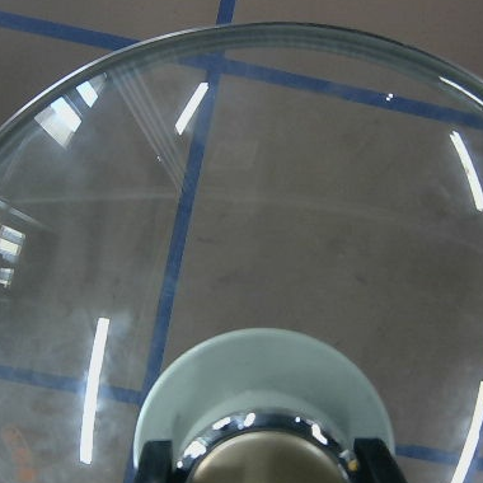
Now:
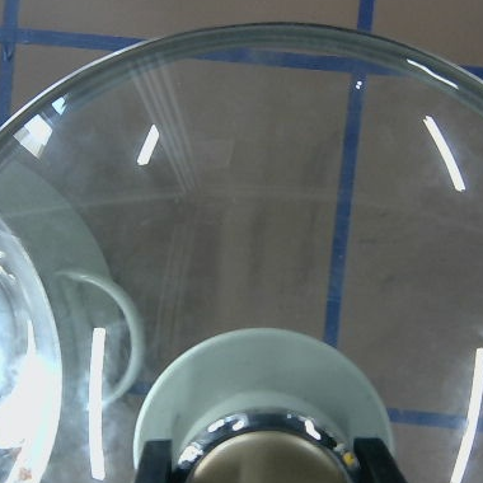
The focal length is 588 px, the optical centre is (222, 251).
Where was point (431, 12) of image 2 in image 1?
[291, 20]
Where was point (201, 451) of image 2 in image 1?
moved
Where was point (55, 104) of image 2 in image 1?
moved
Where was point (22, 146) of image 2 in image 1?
moved
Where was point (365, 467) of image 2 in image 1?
on the gripper
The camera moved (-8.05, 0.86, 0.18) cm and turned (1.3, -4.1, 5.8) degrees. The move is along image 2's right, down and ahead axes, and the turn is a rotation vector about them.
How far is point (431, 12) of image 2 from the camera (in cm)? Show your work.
Match in image 1: (291, 20)
Lens distortion: small
Corrected for the turn = (291, 20) rotated by (-1.3, 4.1, -5.8) degrees = (310, 25)
Disparity in x = 310 − 431 = -121 px
Pixels from centre = 310 − 222 = 88 px
Depth = (focal length × move right − pixels from centre × move ahead) / disparity = (588 × (-8.05) − 88 × 0.18) / (-121) = (-4733.4 − 15.84) / (-121) = -4749.24 / (-121) = 39.2 cm
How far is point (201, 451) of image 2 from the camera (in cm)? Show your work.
Match in image 1: it moved, so can't triangulate
Estimated depth ≈ 13.4 cm
